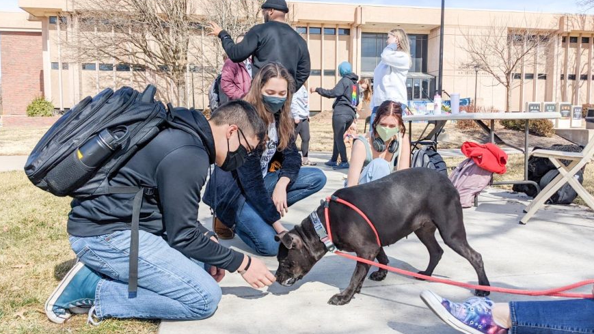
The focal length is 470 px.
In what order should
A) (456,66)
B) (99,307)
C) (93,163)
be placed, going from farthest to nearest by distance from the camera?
1. (456,66)
2. (99,307)
3. (93,163)

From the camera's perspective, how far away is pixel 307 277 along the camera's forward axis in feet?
11.3

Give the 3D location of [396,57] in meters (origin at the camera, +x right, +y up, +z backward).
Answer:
(1.34, 1.48, -6.31)

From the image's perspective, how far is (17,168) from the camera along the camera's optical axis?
9437 mm

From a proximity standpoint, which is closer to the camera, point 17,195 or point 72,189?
point 72,189

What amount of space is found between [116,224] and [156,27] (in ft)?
83.7

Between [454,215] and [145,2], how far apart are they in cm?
2520

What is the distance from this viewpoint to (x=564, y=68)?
39089 millimetres

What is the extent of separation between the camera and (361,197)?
3.00m

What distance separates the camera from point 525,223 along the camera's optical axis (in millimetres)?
4738

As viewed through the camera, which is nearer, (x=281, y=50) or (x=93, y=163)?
(x=93, y=163)

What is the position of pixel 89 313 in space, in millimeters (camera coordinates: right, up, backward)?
(-1162, -825, -2631)

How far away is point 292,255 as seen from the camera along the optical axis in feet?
9.76

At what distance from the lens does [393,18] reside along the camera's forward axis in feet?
117

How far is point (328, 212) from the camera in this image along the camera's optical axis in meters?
2.97

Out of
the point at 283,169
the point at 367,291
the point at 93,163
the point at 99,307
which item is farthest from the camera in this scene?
the point at 283,169

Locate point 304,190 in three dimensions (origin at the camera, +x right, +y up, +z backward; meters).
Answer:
(0.07, -0.22, -4.31)

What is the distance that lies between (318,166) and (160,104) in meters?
7.00

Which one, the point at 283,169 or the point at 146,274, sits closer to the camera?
the point at 146,274

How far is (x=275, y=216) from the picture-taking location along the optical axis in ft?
12.3

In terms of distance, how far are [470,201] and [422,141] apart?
219cm

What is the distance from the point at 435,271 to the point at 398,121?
1293 millimetres

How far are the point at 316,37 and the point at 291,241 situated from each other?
3482cm
